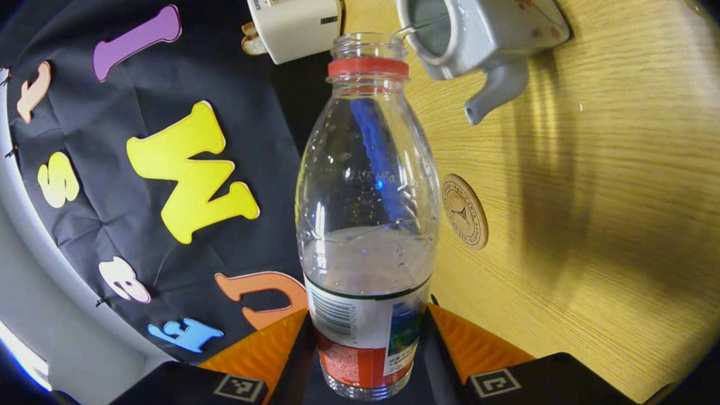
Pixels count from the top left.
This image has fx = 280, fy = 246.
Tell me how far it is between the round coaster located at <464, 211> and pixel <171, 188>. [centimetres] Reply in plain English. Estimated: 69.0 cm.
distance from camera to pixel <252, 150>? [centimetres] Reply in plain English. Looks like 58.2 cm.
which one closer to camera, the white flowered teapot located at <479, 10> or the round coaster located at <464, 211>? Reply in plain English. The white flowered teapot.
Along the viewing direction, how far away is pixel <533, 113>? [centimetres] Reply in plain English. Maybe 15.5 cm.
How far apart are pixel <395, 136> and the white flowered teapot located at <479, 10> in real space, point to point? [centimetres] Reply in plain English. 7.5 cm
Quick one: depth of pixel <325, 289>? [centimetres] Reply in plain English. That's 9.5 cm.
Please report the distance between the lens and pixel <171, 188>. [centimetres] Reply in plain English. Its depth is about 59.8 cm.
